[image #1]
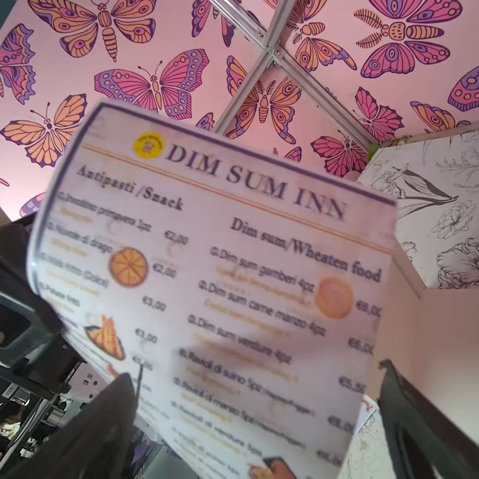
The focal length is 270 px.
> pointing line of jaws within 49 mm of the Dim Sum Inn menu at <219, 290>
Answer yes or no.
Yes.
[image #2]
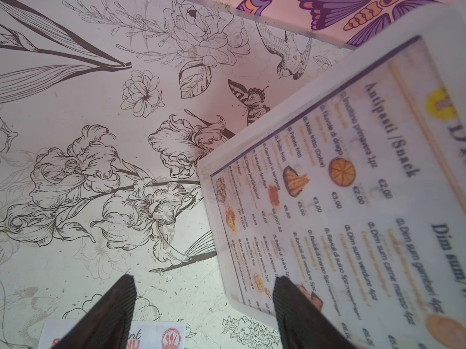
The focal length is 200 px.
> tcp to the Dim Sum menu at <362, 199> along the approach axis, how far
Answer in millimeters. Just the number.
32
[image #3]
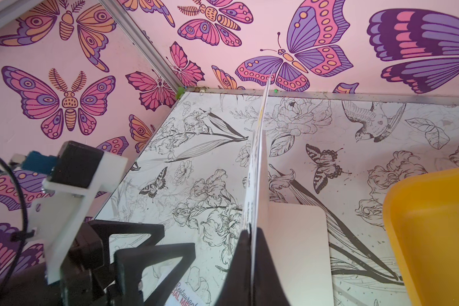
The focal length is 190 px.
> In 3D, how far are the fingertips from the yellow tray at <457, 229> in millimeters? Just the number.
309
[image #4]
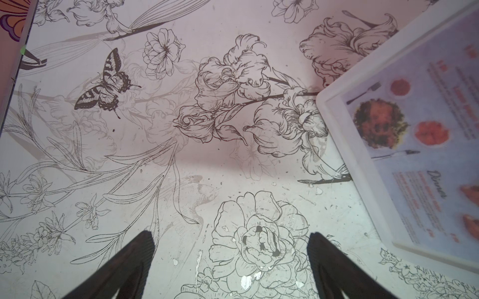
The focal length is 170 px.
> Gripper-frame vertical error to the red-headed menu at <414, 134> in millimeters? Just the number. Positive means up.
41
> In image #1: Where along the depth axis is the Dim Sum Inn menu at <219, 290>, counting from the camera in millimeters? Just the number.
92
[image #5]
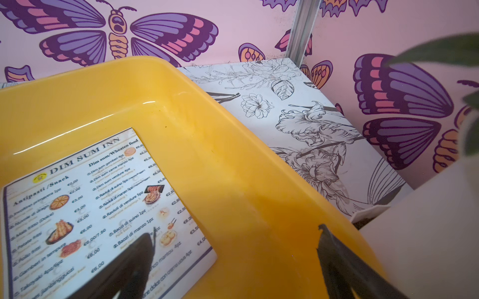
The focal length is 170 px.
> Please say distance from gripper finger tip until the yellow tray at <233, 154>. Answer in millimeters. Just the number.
98
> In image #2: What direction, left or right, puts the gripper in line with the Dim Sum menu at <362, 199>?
right
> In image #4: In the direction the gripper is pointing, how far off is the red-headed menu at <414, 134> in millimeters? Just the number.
48
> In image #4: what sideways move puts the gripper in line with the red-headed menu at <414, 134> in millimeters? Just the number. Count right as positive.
131
